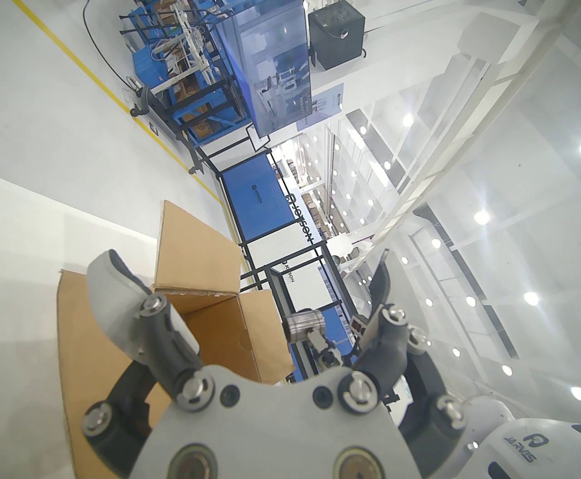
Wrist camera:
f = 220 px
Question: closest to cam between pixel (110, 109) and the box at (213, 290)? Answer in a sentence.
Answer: Comparing how far pixel (110, 109) and the box at (213, 290) are from the camera, the nearer is the box at (213, 290).

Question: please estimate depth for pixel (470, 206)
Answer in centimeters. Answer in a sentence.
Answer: From the viewpoint of this photo, pixel (470, 206) is 453.4 centimeters away.

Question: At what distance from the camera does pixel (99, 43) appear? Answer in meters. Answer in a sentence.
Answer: The distance between the lens and pixel (99, 43) is 1.759 meters.

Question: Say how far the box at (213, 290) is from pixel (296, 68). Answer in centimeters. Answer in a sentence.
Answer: The segment joining the box at (213, 290) and pixel (296, 68) has a length of 259.2 centimeters.

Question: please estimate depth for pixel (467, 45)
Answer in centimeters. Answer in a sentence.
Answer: The range from the camera to pixel (467, 45) is 283.3 centimeters.

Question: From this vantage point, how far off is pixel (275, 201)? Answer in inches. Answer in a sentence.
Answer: Pixel (275, 201) has a depth from the camera of 137.5 inches.

